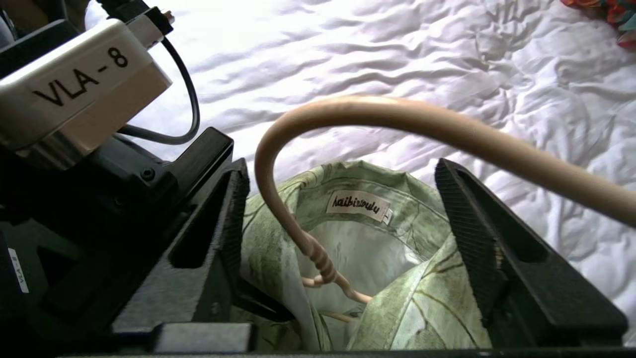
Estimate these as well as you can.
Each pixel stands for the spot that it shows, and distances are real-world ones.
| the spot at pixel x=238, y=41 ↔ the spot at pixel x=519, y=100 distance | 54 centimetres |
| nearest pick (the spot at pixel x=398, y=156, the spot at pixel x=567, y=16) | The spot at pixel x=398, y=156 |
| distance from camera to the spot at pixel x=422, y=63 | 60 centimetres |
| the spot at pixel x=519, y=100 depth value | 59 centimetres |
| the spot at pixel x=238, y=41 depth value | 60 centimetres |
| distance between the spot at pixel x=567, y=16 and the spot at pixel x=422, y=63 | 33 centimetres |
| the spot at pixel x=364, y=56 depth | 60 centimetres |
